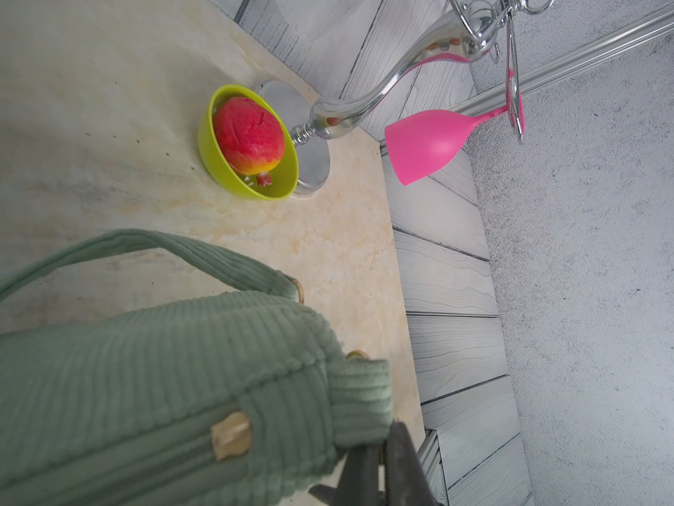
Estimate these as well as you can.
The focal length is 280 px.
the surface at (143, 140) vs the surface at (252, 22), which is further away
the surface at (252, 22)
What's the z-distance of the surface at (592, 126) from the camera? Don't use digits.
fifty-three centimetres
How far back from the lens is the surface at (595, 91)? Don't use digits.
fifty-three centimetres
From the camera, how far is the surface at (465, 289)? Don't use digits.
sixty-five centimetres
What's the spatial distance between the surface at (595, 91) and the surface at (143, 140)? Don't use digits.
seventy-seven centimetres
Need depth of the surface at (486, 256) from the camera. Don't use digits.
sixty-three centimetres
